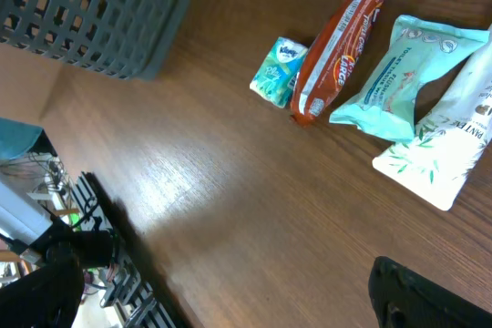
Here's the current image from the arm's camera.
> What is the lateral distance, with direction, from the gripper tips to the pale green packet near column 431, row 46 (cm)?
Right: 18.2cm
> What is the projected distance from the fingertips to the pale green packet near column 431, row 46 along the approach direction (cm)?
20.9cm
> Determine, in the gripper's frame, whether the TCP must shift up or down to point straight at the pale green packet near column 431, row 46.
Up
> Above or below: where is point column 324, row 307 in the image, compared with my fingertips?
Below
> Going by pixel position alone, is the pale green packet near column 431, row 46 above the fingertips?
Yes
